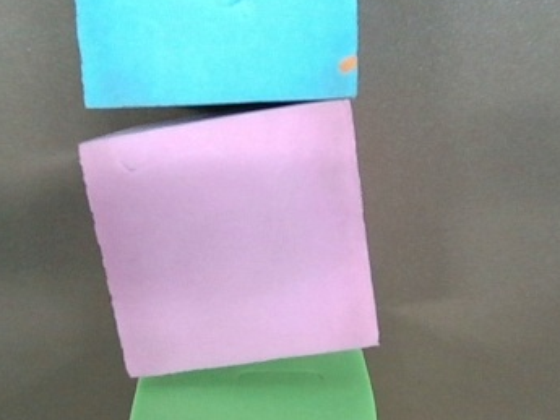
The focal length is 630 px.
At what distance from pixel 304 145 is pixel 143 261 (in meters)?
0.044

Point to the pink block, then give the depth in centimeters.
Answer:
[237, 239], 14.0 centimeters

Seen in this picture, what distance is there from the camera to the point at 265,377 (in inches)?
6.41

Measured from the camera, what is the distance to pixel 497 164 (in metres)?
0.195

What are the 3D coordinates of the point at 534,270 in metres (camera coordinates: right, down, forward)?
(0.083, 0.020, 0.201)

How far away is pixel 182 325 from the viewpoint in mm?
144

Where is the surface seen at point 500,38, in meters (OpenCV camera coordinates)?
(0.066, -0.051, 0.188)

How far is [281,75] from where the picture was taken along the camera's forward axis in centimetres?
13.4

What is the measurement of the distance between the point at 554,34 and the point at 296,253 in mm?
111

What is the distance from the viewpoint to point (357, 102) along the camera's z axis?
19.4 centimetres

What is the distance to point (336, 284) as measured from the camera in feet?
0.460

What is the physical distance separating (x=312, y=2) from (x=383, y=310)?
0.111 m

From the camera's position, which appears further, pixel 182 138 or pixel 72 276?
pixel 72 276

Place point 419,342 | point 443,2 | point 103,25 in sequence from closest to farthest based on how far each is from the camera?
point 103,25, point 443,2, point 419,342

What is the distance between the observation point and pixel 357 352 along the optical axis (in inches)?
6.69

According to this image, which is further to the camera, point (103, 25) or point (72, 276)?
point (72, 276)

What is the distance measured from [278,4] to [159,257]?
60 millimetres

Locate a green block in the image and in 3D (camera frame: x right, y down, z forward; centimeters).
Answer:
(250,415), at (-0.7, 5.0, 15.0)

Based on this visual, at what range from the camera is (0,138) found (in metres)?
0.203
